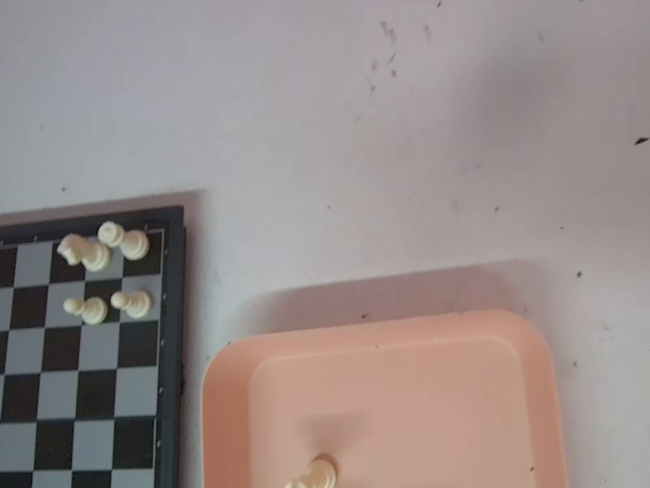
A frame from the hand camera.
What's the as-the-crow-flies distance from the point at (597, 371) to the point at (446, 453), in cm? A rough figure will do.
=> 10
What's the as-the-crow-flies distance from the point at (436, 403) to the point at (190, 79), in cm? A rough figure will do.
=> 28
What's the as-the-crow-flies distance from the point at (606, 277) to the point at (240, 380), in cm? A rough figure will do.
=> 23
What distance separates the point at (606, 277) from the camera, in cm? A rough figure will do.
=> 23
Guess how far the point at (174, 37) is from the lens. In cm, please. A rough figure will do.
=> 37
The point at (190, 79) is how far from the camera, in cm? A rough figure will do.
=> 36
